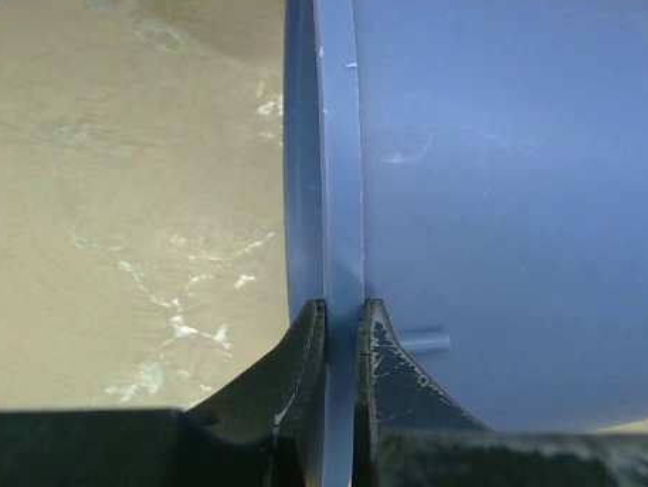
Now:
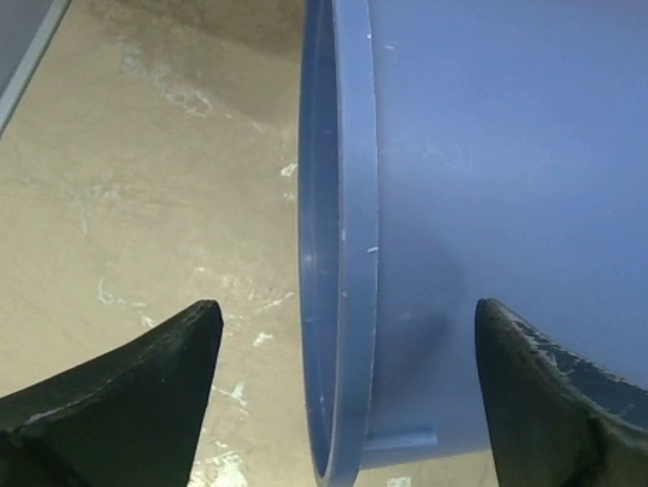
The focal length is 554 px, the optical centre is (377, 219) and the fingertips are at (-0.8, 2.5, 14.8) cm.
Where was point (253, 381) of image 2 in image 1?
[235, 323]
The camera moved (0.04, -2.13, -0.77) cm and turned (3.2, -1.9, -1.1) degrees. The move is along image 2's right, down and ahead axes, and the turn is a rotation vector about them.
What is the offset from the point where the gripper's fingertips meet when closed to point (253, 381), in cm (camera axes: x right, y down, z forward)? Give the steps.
In image 1: (235, 323)
Lens distortion: small
With the camera's turn undone = (235, 323) rotated by (-3.2, 1.9, 1.1) degrees = (251, 352)
Shift in y = 352 - 381 = -29 px
Pixels from centre = 352 - 219 = 133 px
Depth = (focal length * move down - pixels from centre * move ahead) / shift = (554 * (-2.13) - 133 * (-0.77)) / (-29) = (-1180.02 - (-102.41)) / (-29) = -1077.61 / (-29) = 37.2 cm
Right of the camera = (x - centre x) * depth / focal length = (253 - 377) * 37.2 / 554 = -8.3 cm
Down from the camera = (y - centre y) * depth / focal length = (381 - 219) * 37.2 / 554 = 10.9 cm
Offset = (right, down, depth) - fingertips = (-8.3, 10.9, 37.2) - (-0.8, 2.5, 14.8) = (-7.5, 8.4, 22.4) cm
If I closed now, would that point be between the fingertips? no
